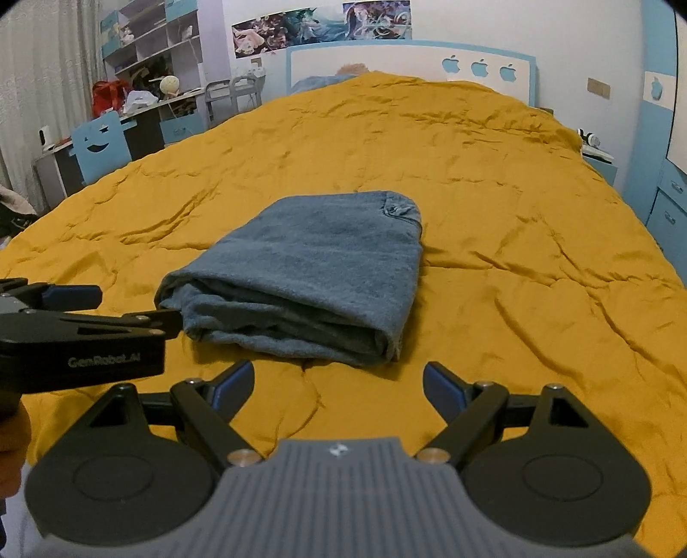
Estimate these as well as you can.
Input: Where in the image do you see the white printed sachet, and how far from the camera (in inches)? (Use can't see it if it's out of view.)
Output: can't see it
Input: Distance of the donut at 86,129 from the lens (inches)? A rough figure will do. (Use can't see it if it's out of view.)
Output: can't see it
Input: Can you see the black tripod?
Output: No
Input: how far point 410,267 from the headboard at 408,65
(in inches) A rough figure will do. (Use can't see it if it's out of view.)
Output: The headboard at 408,65 lies at a distance from point 410,267 of about 76 inches.
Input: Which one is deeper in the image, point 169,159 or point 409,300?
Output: Between point 409,300 and point 169,159, the more distant from the lens is point 169,159.
